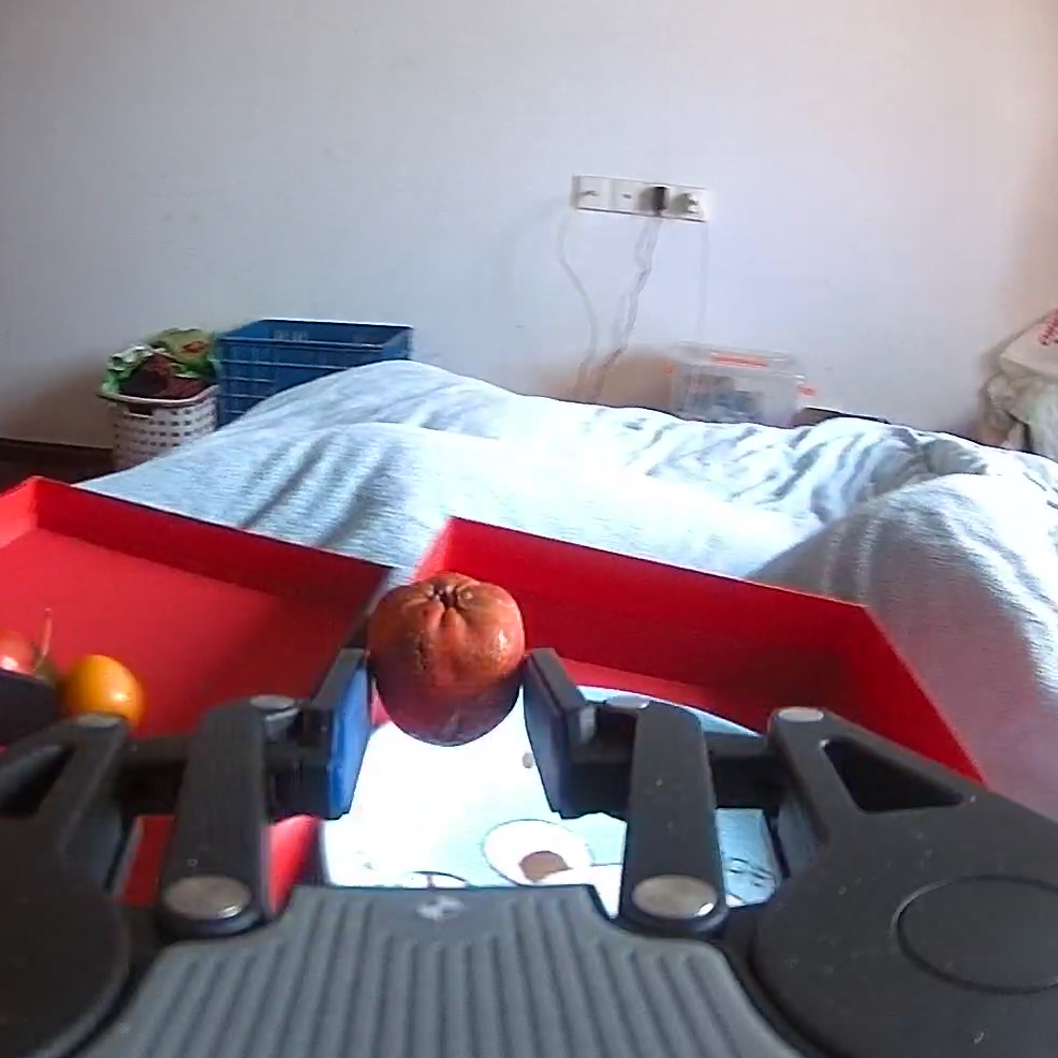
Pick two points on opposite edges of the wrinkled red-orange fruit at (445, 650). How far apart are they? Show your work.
Physical span: about 3.1 cm
Edge pixels: (445, 573), (445, 745)
Apparent span = 745 - 573 = 172 px
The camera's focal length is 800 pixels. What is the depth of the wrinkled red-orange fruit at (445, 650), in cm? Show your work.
Distance = focal length * physical span / apparent span = 800 * 3.1 / 172 = 14.4 cm
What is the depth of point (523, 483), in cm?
56.3
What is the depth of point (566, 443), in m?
0.989
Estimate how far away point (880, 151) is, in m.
1.777
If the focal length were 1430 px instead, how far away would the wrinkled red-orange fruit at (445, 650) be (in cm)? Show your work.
Distance = focal length * physical span / apparent span = 1430 * 3.1 / 172 = 25.8 cm
